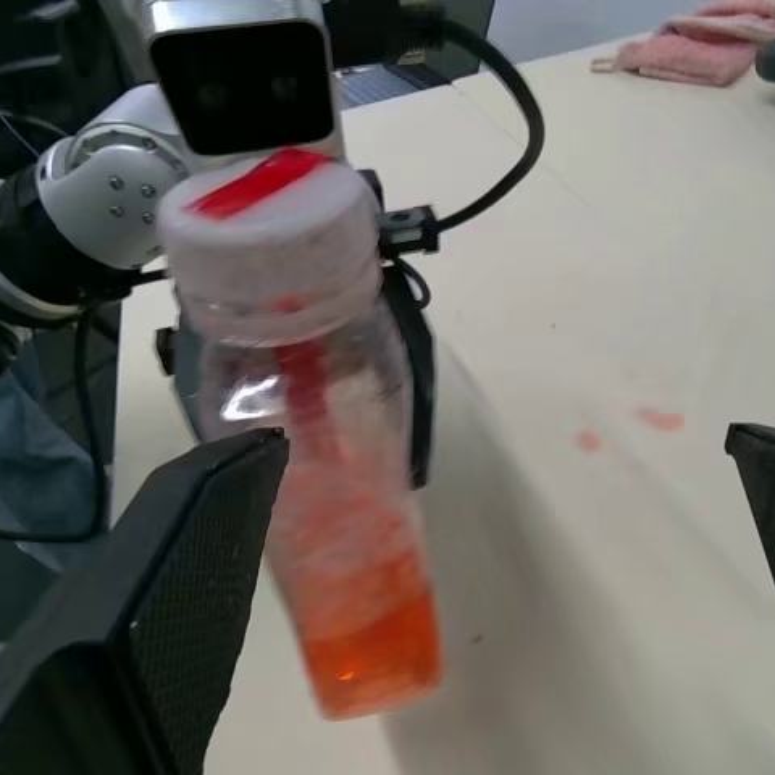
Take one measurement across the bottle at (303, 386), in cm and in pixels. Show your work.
True span: about 15.7 cm
Edge pixels: (257, 164), (371, 713)
Span in the image = sqrt((371 - 257)^2 + (713 - 164)^2) = 561 px
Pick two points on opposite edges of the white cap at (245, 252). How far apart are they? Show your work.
True span: about 4.4 cm
Edge pixels: (168, 256), (375, 246)
Span in the image = sqrt((375 - 168)^2 + (256 - 246)^2) = 207 px
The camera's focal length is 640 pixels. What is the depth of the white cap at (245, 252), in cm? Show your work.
Depth = focal length * true span / span in the image = 640 * 4.4 / 207 = 13.6 cm
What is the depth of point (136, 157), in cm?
24.3
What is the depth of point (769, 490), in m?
0.092
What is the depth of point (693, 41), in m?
0.708
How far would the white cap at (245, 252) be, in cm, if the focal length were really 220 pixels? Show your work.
Depth = focal length * true span / span in the image = 220 * 4.4 / 207 = 4.7 cm
